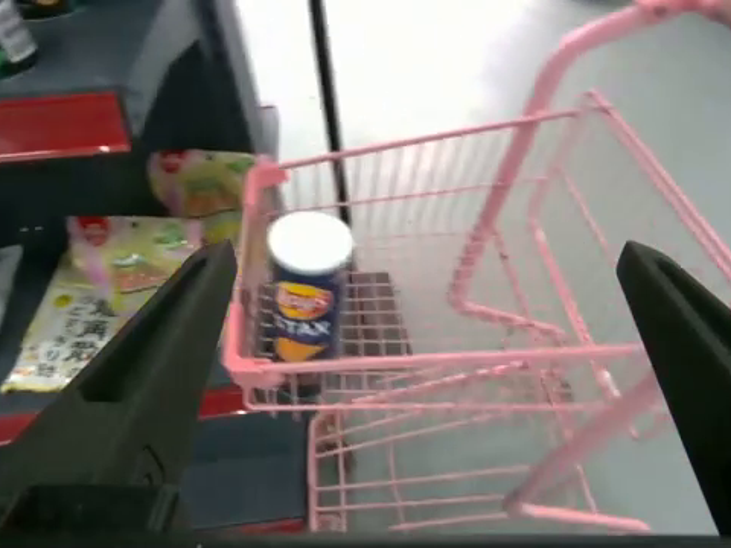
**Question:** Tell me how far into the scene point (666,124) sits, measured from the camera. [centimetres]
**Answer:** 207.7

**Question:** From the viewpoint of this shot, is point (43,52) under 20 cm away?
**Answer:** Nope.

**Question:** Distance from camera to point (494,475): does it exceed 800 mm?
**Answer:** Yep.

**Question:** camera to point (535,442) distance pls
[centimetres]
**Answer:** 109.9

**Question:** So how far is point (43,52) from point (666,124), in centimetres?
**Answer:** 230.8

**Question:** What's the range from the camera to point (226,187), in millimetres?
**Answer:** 711

